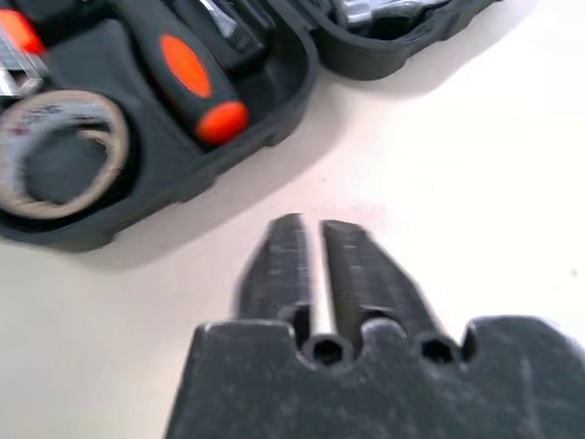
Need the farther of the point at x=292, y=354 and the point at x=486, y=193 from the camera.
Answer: Looks like the point at x=486, y=193.
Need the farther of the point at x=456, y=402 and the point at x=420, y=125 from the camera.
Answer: Looks like the point at x=420, y=125.
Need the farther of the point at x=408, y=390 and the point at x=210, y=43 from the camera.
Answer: Looks like the point at x=210, y=43.
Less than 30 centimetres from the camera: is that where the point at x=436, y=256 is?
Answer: yes
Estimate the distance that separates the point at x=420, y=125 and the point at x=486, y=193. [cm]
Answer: My estimate is 4.2 centimetres.
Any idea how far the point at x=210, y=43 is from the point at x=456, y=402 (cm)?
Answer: Roughly 16.2 centimetres in a straight line.
